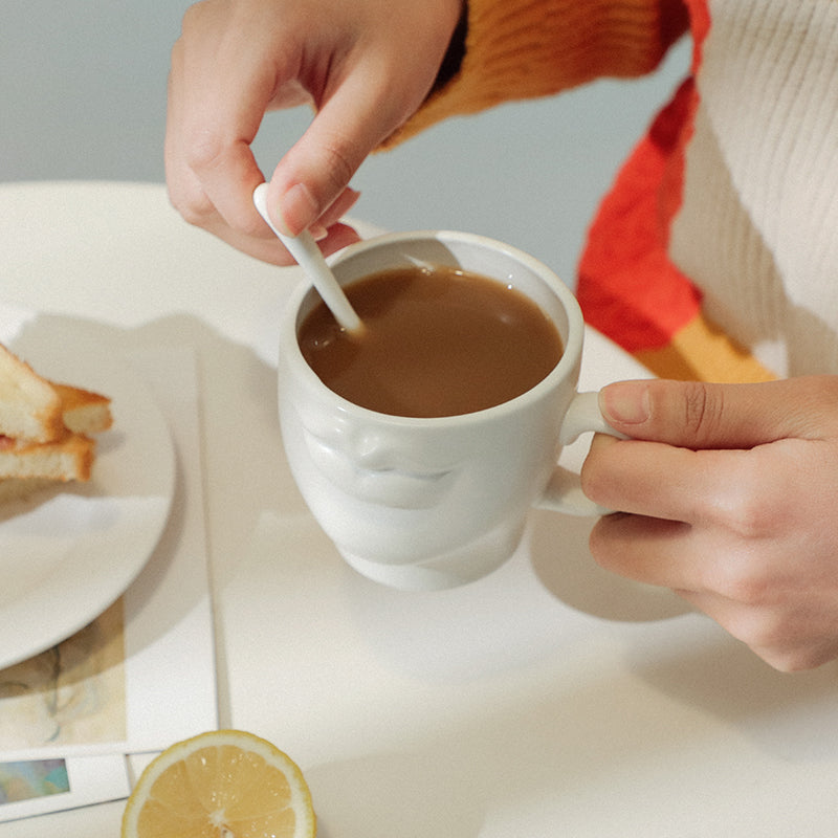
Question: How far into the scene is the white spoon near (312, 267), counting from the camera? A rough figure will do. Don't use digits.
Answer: four hundred thirty-six millimetres

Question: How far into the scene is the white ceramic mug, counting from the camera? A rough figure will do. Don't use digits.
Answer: four hundred eleven millimetres

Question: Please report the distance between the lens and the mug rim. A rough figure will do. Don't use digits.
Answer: four hundred six millimetres

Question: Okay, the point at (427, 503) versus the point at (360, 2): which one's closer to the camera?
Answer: the point at (427, 503)

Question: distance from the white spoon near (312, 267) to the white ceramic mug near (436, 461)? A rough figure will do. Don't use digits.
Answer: seventy-two millimetres

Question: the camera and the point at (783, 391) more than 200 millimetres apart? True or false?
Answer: true

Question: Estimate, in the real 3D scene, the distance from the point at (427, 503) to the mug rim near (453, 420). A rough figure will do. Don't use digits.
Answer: thirty millimetres

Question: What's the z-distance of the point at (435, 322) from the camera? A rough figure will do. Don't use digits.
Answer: four hundred sixty-two millimetres

